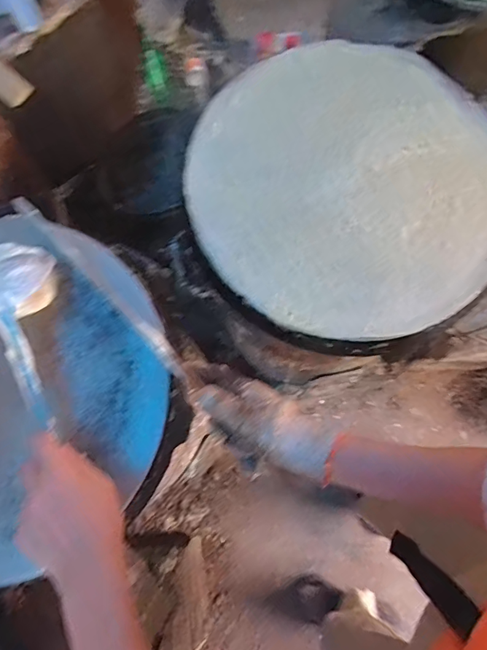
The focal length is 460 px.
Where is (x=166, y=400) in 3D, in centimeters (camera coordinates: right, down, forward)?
(-7.9, 7.9, 47.5)

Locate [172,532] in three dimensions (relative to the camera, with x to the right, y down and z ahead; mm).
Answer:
(-187, 554, 1213)

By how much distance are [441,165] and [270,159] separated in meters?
0.197

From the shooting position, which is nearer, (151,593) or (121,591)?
(121,591)

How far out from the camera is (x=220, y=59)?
1.493m

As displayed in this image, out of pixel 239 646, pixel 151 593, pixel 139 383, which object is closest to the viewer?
pixel 139 383

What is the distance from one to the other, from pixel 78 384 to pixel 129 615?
0.734 ft

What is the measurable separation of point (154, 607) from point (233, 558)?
0.479 meters

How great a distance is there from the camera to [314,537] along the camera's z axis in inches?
47.71

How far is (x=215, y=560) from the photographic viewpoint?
3.959 ft

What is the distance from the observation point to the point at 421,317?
1.605 feet

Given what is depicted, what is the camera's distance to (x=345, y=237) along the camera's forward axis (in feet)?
1.652

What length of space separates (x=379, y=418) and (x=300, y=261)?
36.19 inches

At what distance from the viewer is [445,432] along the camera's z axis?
1.263 metres

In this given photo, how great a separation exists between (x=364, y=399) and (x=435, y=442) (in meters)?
0.226

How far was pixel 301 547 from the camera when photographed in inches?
47.57

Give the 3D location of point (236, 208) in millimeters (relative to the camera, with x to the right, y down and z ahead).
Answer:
(-7, -130, 515)

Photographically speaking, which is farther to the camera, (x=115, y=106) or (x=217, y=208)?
(x=115, y=106)

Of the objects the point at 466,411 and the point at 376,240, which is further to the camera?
the point at 466,411

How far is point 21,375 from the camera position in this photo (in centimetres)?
43.5

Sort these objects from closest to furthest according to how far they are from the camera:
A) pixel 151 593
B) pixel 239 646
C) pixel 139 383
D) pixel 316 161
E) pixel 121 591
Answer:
pixel 121 591 → pixel 139 383 → pixel 316 161 → pixel 151 593 → pixel 239 646

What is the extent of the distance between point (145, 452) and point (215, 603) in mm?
929

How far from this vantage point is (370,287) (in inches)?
19.53
